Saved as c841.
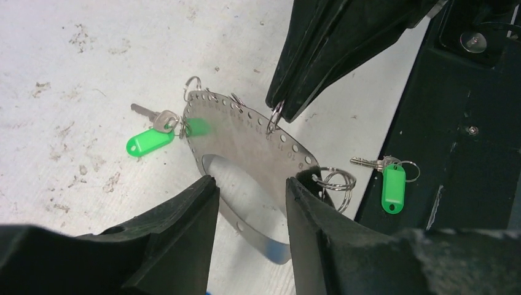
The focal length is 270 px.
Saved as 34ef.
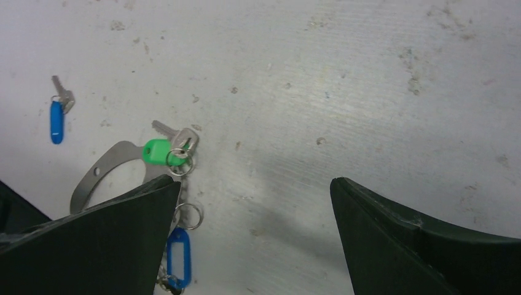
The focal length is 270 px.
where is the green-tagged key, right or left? left
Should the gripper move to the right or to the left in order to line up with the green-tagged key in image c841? right
